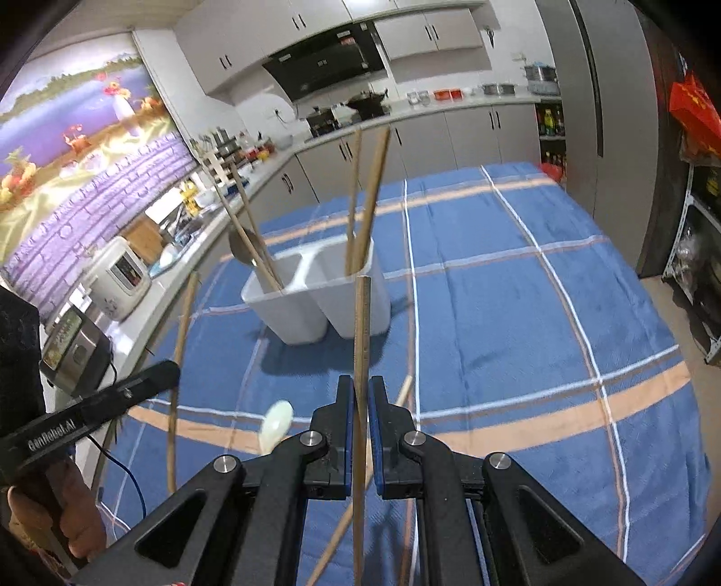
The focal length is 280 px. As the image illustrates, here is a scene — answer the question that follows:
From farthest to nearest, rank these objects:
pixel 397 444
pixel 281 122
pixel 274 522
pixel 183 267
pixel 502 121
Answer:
1. pixel 281 122
2. pixel 502 121
3. pixel 183 267
4. pixel 397 444
5. pixel 274 522

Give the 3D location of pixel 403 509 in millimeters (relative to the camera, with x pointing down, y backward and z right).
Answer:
(161, -181, 39)

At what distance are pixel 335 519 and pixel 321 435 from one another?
0.18m

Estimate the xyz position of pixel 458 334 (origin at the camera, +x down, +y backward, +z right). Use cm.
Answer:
(2.3, -27.9, 10.9)

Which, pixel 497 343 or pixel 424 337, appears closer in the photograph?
pixel 497 343

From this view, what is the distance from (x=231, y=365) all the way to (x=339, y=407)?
325mm

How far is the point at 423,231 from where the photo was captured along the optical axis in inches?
16.79

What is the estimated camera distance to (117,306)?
30.22 inches

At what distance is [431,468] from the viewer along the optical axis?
67 mm

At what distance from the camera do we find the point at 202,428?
1.004 feet

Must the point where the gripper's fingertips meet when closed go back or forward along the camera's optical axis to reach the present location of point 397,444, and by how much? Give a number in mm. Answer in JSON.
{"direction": "back", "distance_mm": 51}

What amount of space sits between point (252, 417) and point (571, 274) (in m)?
0.43

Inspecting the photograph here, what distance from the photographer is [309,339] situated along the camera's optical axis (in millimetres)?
338

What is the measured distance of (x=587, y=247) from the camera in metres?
0.28

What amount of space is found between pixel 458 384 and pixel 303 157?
86.41 inches

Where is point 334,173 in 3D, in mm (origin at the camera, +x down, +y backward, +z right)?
(-1116, -2030, -171)

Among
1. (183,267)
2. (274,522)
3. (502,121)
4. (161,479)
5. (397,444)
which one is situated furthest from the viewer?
(502,121)

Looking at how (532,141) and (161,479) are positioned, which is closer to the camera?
(161,479)

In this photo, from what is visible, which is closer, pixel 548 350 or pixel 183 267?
pixel 548 350

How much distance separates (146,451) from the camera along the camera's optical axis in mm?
303

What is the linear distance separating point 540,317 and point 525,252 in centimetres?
11.4

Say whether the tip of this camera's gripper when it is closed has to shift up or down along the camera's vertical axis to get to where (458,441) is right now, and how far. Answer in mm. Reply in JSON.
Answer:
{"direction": "down", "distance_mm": 73}

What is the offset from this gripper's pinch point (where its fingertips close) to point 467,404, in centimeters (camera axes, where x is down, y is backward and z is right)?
(4.7, -9.6, 9.9)

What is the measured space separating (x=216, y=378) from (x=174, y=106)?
85.06 inches

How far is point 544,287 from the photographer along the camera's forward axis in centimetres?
27.1

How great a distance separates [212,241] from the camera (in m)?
1.04

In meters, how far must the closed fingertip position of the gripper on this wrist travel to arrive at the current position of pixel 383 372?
0.16
